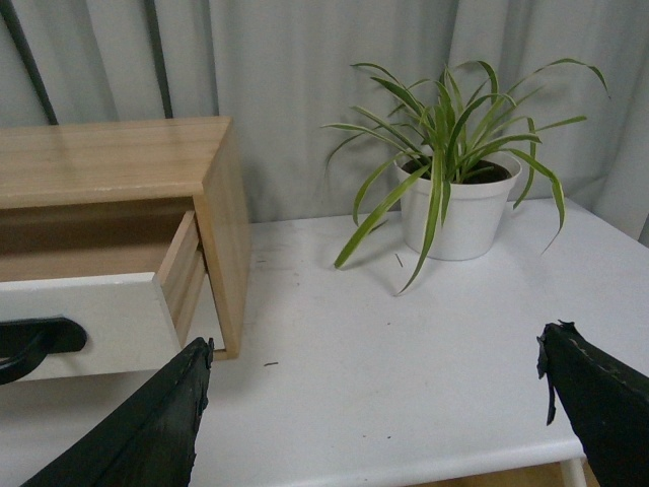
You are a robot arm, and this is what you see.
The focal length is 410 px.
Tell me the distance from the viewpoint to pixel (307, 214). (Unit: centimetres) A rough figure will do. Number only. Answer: 74
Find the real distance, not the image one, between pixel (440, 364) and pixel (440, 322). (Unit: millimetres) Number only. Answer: 70
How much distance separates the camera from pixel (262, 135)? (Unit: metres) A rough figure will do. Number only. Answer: 0.65
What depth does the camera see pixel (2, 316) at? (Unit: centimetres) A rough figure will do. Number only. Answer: 25
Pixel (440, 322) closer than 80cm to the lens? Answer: yes
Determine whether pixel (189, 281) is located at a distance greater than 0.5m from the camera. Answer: no
